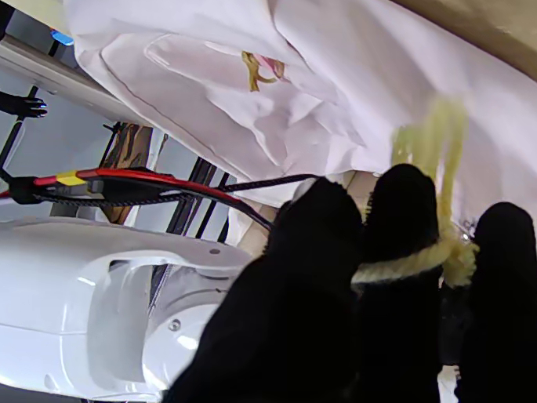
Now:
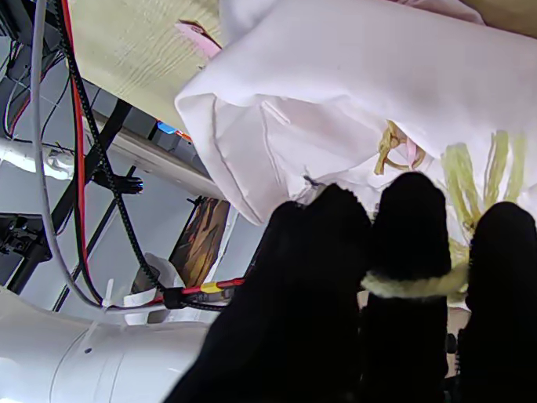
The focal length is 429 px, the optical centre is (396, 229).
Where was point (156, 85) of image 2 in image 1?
out of view
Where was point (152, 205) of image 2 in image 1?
[60, 130]
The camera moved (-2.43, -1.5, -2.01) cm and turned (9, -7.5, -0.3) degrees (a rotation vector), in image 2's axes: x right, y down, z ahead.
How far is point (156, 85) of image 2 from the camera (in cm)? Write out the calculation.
In image 1: out of view, so can't triangulate
Estimated depth ≈ 58.1 cm
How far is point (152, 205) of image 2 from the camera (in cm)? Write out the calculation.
In image 1: (60, 130)
Lens distortion: small
Without the rotation = (60, 130) rotated by (-9, 7.5, 0.3) degrees = (149, 203)
Parallax in x = 149 − 152 = -3 px, too small to triangulate
Estimated depth ≈ 333.9 cm
